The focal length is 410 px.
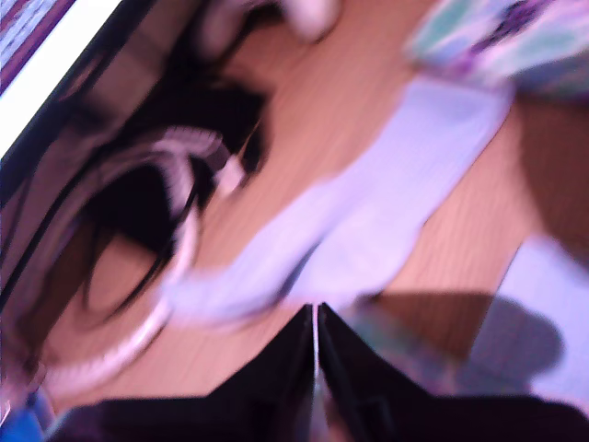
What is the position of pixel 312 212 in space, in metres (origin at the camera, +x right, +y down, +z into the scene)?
(0.007, -0.008, 0.249)

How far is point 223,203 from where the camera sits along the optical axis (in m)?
0.335

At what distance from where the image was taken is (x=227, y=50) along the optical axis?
1.445 feet

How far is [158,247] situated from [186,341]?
0.288 feet

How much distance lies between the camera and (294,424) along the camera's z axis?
92 millimetres

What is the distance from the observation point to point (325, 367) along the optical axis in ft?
0.358

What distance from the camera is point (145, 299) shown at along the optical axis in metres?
0.328

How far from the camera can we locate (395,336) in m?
0.216

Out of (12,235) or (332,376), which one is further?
(12,235)

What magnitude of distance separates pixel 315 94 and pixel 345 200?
0.421 feet

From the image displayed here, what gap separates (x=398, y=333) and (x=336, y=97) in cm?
19.2

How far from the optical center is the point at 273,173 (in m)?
0.323

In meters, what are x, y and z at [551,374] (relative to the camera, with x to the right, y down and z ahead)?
(0.107, 0.063, 0.179)

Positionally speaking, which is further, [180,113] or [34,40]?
[180,113]

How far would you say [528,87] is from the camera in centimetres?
24.4

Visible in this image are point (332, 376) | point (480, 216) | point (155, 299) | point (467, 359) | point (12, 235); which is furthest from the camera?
point (12, 235)

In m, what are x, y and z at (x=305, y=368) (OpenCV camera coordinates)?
(0.001, 0.035, 0.103)

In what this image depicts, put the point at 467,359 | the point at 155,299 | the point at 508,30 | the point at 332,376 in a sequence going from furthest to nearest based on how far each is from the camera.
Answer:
the point at 155,299 > the point at 508,30 > the point at 467,359 > the point at 332,376

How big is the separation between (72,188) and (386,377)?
0.391m

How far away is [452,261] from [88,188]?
0.348 metres

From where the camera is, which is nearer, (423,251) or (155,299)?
(423,251)

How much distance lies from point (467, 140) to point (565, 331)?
117mm

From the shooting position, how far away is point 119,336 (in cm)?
32.4
